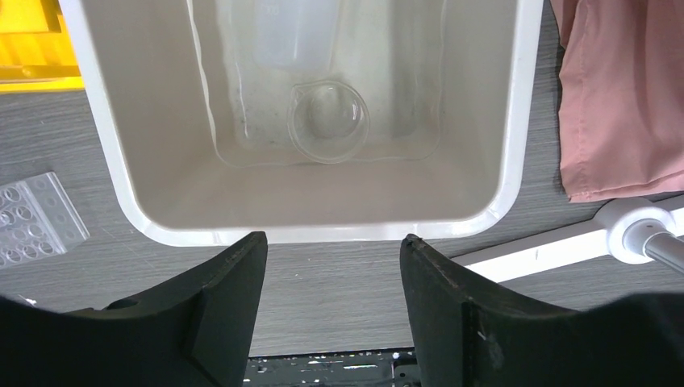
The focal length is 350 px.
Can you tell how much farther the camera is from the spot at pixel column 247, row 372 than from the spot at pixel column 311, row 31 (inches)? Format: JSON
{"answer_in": 5.3}
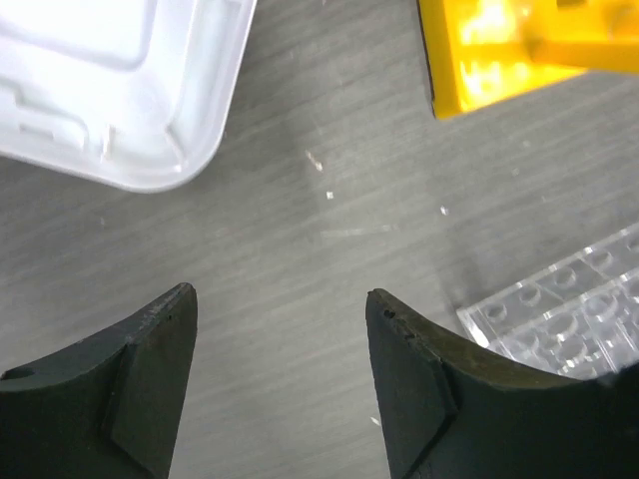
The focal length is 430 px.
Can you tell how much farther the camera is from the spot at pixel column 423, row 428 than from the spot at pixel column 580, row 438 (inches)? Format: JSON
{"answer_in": 1.6}
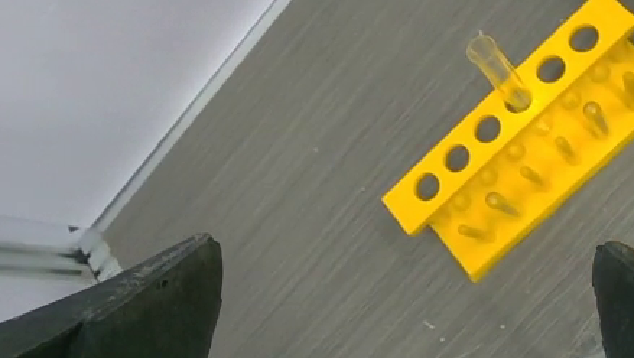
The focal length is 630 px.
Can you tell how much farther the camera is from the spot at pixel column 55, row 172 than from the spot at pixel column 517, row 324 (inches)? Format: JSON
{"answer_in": 9.7}
